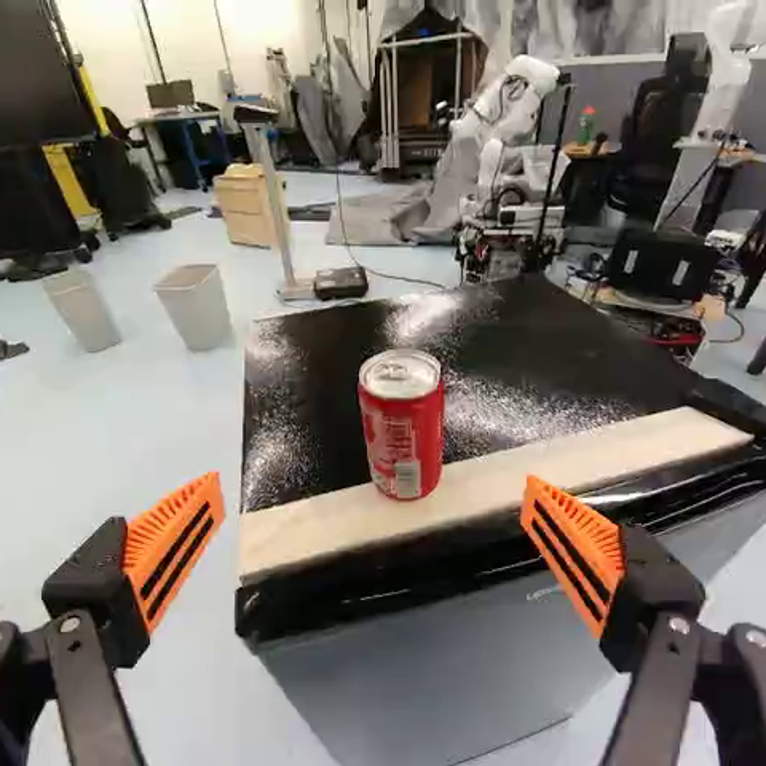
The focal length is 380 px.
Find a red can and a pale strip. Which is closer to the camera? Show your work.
Red can: pixel (401, 398), depth ≈ 23.1 cm
Pale strip: pixel (326, 525), depth ≈ 28.6 cm
Depths: 23.1 < 28.6
Closer to the camera: red can
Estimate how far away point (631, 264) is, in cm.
142.8
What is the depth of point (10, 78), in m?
2.389
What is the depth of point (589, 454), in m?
0.321
